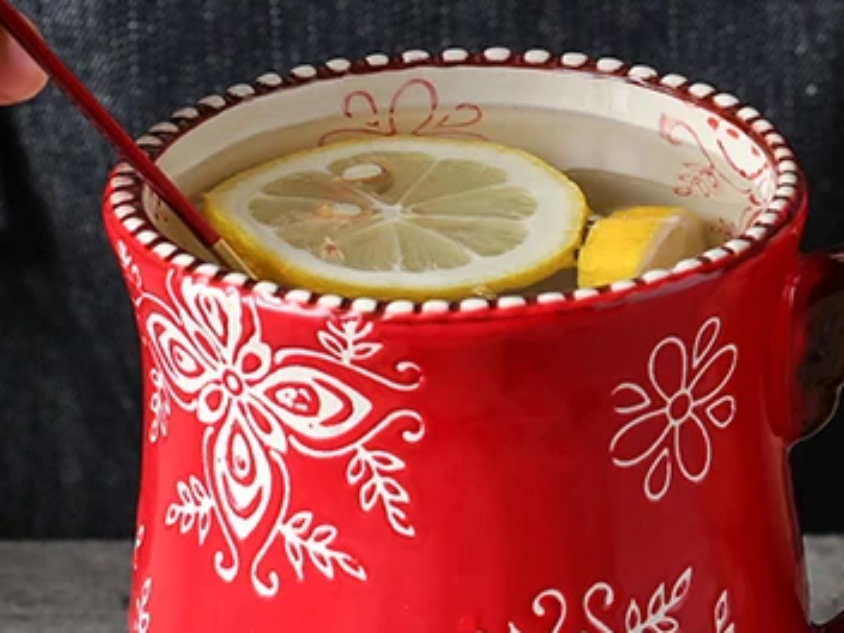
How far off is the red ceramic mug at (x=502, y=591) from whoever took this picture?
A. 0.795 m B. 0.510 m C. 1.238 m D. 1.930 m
B
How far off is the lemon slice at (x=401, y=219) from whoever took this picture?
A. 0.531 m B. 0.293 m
A
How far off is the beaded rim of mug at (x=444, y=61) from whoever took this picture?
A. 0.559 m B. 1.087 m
A
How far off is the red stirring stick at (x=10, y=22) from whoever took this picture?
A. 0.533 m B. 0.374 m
A
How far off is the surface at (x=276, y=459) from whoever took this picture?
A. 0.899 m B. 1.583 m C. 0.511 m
C
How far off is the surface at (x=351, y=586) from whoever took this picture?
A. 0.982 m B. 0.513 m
B
